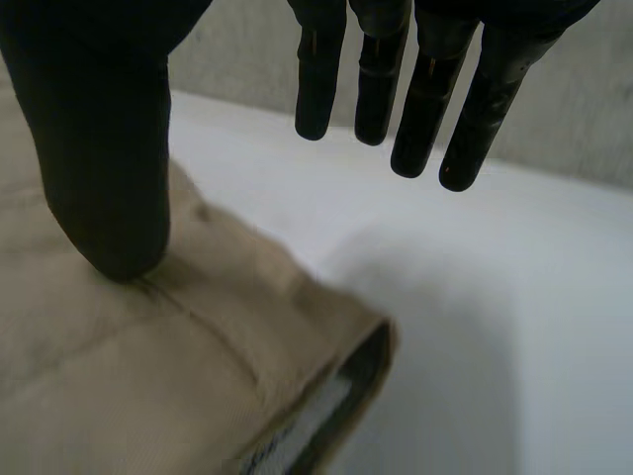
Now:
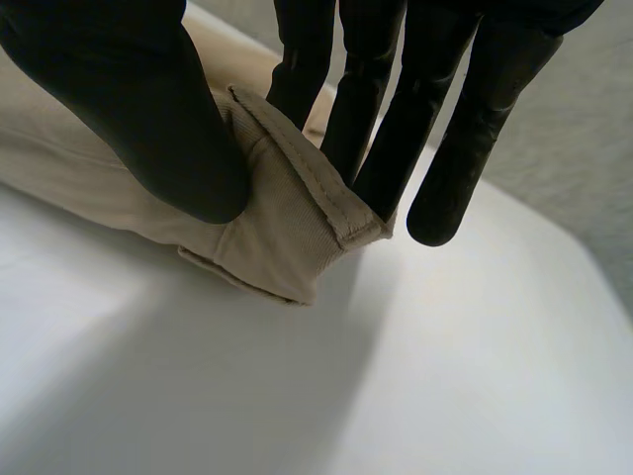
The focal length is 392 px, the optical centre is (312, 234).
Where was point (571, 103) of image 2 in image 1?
out of view
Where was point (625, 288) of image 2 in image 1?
out of view
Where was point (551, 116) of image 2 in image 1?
out of view
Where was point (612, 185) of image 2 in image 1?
out of view
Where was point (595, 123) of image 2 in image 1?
out of view
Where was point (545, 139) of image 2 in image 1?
out of view
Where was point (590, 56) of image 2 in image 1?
out of view
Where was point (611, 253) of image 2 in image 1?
out of view
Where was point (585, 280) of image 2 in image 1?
out of view
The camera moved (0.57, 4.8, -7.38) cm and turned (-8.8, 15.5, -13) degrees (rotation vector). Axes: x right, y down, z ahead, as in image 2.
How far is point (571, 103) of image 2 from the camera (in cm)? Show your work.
Match in image 1: out of view, so can't triangulate
Estimated depth ≈ 52.7 cm
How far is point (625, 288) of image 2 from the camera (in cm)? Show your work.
Match in image 1: out of view, so can't triangulate
Estimated depth ≈ 59.7 cm
